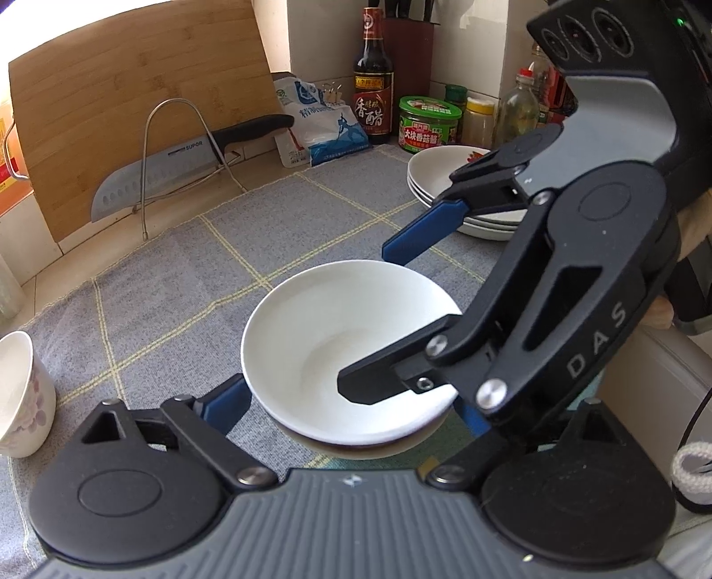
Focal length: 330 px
the salt bag at (321, 125)–point (351, 482) distance: 493 millimeters.
grey checked mat in frame: 1.
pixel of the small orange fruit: Can't see any small orange fruit.
depth of point (440, 374): 86 millimeters.
sensor-to-plain white bowl at (321, 339) distance: 183 millimeters.
point (111, 83) distance from viewpoint: 249 millimeters.
